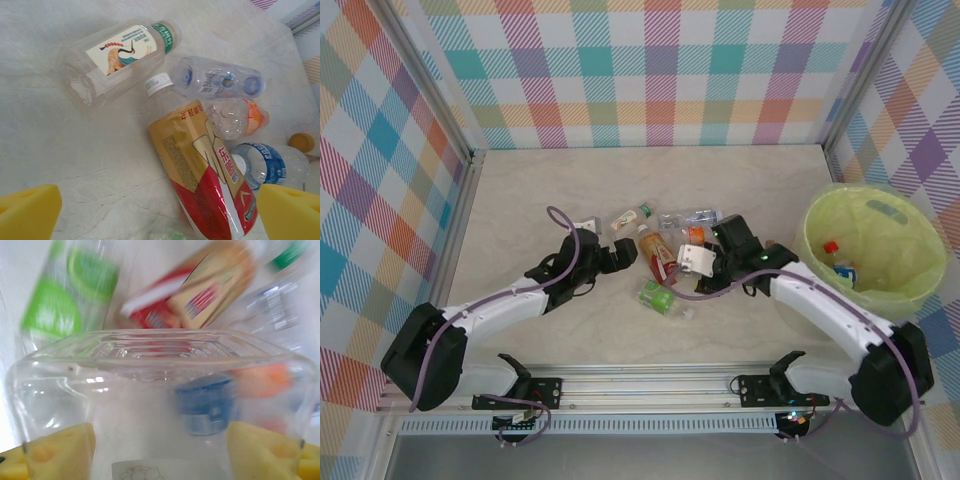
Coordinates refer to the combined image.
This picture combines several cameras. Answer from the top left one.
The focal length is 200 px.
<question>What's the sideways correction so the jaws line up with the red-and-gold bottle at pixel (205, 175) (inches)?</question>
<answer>1.8 in right</answer>
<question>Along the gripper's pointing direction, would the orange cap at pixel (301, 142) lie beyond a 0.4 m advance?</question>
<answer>no</answer>
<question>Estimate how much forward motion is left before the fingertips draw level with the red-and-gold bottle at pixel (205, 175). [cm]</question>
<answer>7.7 cm</answer>
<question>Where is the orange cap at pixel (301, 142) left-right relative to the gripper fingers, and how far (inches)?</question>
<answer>11.4 in right</answer>
